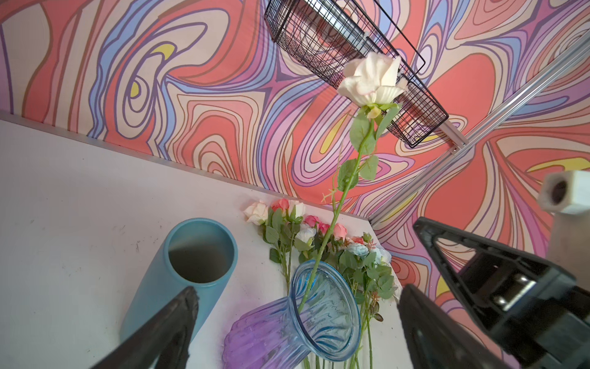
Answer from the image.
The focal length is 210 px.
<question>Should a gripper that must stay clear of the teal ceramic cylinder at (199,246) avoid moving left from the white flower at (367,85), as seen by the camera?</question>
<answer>Yes.</answer>
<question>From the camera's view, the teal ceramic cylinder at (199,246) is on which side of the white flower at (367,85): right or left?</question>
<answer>Left.</answer>
